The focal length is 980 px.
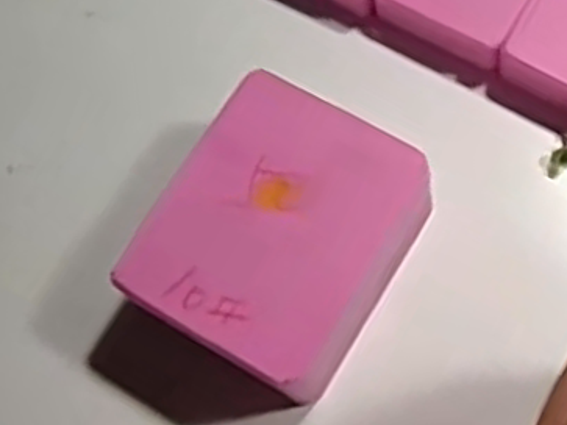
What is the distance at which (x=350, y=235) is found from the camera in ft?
0.82

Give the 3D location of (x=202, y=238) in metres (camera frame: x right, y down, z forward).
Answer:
(-0.020, 0.006, 0.255)

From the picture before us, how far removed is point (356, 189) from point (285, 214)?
1.9 centimetres

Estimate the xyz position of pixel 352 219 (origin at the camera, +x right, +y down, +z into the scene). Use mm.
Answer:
(18, 2, 251)

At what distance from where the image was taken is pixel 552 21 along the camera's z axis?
0.912 ft

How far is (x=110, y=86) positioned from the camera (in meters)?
0.32

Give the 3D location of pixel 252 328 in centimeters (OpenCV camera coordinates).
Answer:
(-0.7, 2.8, 24.8)

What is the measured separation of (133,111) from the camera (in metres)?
0.31

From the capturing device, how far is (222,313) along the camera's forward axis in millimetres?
249

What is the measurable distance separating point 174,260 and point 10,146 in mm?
88

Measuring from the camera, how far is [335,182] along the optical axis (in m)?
0.26

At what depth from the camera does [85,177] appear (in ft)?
1.01

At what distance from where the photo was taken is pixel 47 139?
12.36 inches

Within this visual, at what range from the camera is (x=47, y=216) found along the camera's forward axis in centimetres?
30.4
